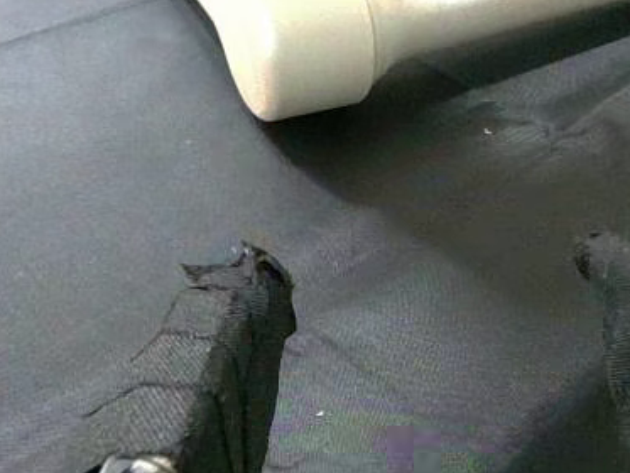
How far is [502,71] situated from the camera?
267mm

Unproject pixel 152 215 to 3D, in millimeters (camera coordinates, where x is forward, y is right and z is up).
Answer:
(222, -51, 7)

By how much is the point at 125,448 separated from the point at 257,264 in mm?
36

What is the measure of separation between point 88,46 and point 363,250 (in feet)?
0.575

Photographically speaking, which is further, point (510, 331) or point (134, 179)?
point (134, 179)

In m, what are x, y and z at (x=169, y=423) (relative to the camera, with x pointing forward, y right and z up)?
(0.068, -0.014, -0.018)

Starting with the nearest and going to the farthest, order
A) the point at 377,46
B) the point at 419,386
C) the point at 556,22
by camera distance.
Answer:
the point at 419,386 < the point at 377,46 < the point at 556,22

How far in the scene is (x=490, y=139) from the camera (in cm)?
23.7

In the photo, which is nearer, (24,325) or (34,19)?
(24,325)

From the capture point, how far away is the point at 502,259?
0.196 meters

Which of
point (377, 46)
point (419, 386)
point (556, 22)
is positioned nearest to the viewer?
point (419, 386)

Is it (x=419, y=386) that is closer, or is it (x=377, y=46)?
(x=419, y=386)

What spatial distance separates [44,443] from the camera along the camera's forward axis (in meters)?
0.167

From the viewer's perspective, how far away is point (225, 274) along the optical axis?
3.69 inches

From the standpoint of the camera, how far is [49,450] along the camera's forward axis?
0.166 metres

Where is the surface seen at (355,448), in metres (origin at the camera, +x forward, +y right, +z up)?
(0.160, 0.009, -0.049)

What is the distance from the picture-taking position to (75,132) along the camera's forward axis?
25.8 cm

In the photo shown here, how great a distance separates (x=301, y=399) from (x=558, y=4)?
0.178 metres

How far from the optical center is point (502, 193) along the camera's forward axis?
21.6cm

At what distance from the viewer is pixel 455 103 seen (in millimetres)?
254

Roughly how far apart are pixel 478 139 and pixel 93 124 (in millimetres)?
141

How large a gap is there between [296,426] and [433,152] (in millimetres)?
110
